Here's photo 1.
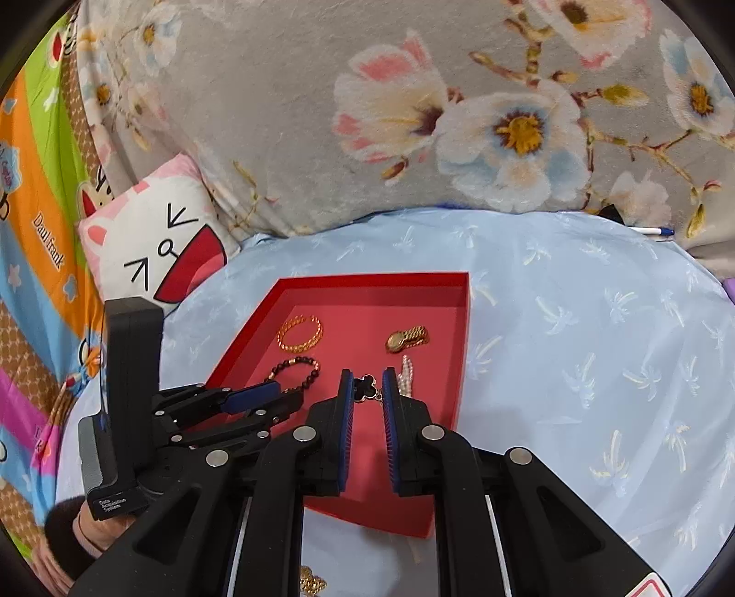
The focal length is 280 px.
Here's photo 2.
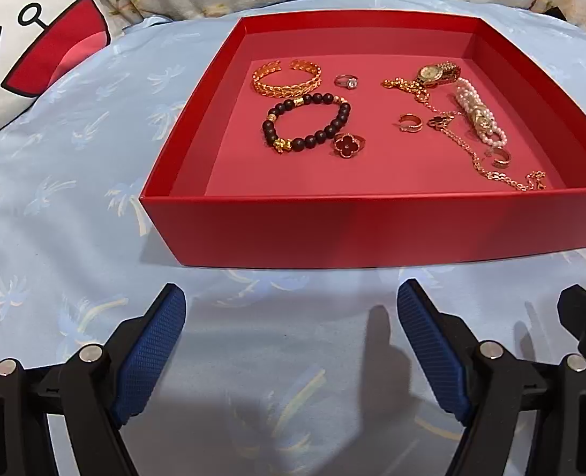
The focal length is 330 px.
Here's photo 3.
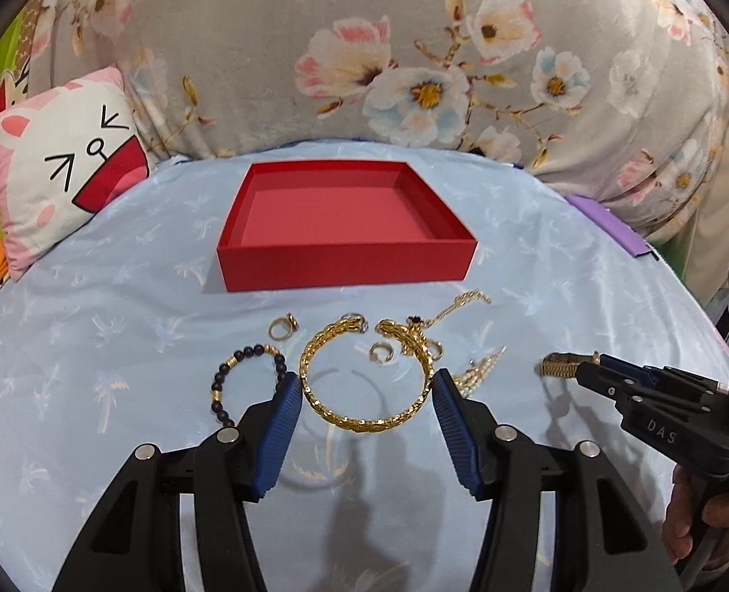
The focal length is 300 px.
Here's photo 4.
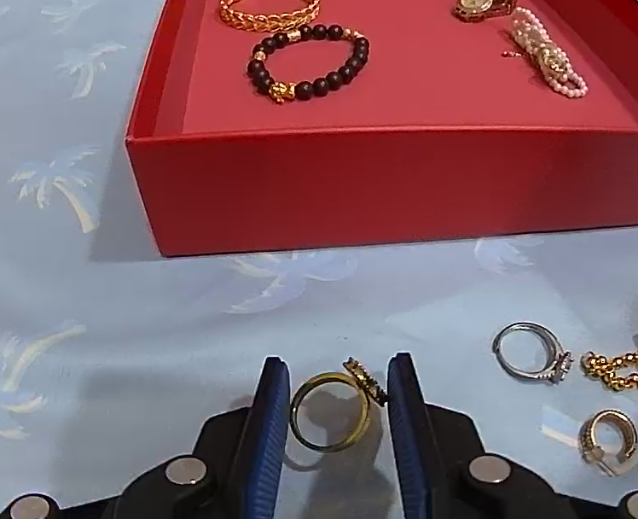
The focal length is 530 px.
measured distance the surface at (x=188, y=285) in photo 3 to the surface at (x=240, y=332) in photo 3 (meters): 0.09
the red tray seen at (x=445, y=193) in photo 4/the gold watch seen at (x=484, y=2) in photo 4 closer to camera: red tray
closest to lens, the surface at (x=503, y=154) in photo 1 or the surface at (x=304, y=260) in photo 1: surface at (x=503, y=154) in photo 1
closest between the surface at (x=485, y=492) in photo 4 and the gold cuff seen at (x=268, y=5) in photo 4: surface at (x=485, y=492) in photo 4
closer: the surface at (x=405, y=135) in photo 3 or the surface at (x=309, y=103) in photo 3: surface at (x=309, y=103) in photo 3
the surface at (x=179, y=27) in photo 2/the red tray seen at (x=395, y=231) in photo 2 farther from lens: surface at (x=179, y=27) in photo 2
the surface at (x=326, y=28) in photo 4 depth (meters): 0.26
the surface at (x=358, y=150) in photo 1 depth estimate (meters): 0.38
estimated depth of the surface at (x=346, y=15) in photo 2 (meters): 0.25
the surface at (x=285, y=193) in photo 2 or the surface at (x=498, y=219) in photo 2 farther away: surface at (x=285, y=193) in photo 2
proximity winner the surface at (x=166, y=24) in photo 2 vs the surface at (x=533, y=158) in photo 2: surface at (x=533, y=158) in photo 2
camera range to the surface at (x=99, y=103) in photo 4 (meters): 0.23
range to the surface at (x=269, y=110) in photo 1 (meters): 0.35
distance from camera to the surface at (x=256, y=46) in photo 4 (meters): 0.24
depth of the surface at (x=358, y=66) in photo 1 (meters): 0.26
